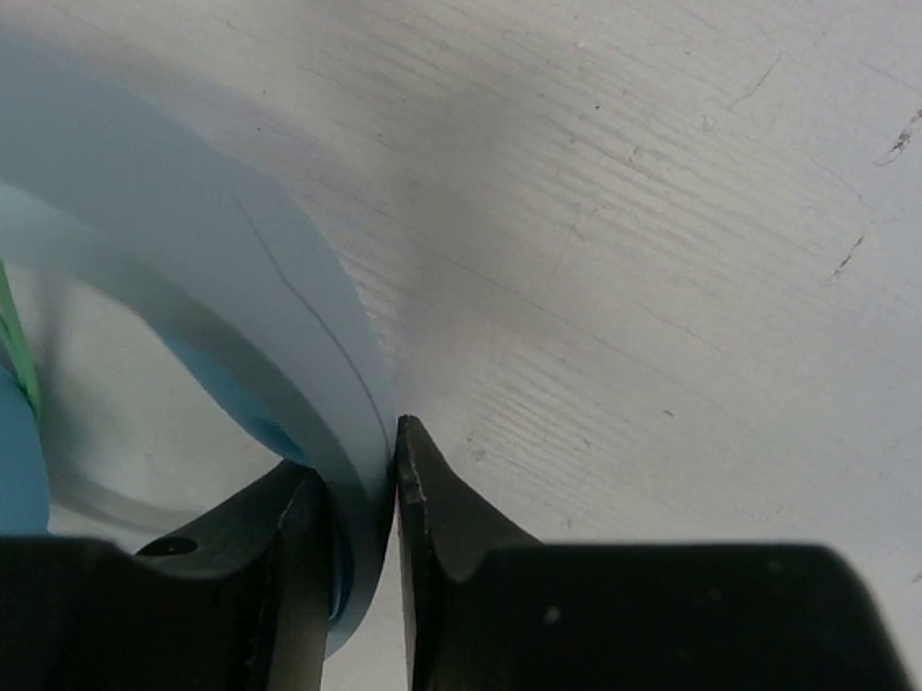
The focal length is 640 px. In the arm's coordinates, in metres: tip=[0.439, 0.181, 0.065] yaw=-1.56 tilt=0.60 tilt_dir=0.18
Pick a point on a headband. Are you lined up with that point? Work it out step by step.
Headband: at (202, 236)
Going straight down, the gripper lands at: (395, 372)
Error right in the image ≈ -0.012 m
Error up in the image ≈ 0.050 m
Image right, in the arm's axes = (cos(yaw), sin(yaw)) = (cos(-1.56), sin(-1.56)) = (0.011, -1.000)
Image up, in the arm's axes = (-sin(yaw), cos(yaw)) = (1.000, 0.011)
Move = error right × image right + error up × image up = -0.012 × (0.011, -1.000) + 0.050 × (1.000, 0.011) = (0.050, 0.013) m
Goal = tip + move = (0.439, 0.181) + (0.050, 0.013) = (0.489, 0.194) m
Length of the move = √(0.050² + 0.013²) = 0.052 m
Lined up (within 0.02 m)? 0.052 ≥ 0.02, so no
